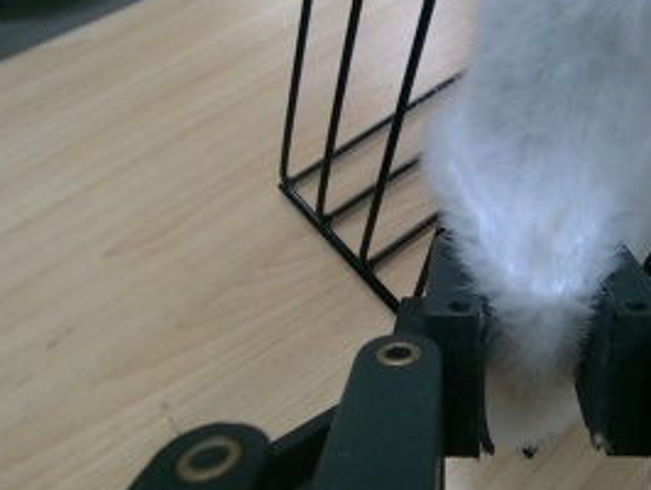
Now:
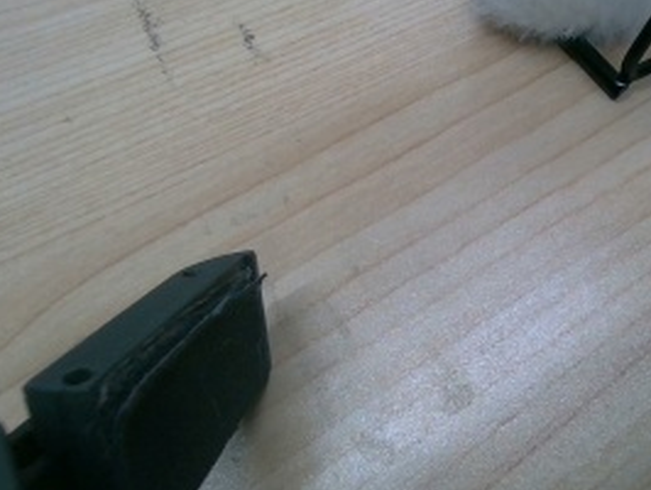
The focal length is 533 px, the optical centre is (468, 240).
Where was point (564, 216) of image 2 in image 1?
out of view
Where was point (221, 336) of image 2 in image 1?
on the gripper
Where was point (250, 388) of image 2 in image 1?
on the gripper
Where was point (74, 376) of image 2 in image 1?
on the gripper
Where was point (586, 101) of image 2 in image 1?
[511, 458]
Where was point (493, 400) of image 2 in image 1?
out of view
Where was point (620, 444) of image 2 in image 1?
out of view
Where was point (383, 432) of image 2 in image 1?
out of view
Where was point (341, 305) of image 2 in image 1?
out of view
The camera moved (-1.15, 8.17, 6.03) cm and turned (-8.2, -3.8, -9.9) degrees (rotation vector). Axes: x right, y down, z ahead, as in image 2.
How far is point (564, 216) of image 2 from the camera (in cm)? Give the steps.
Match in image 1: out of view, so can't triangulate
Depth ≈ 11.1 cm
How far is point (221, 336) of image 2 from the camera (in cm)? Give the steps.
Match in image 1: it moves with the camera, so can't triangulate
Depth ≈ 7.3 cm
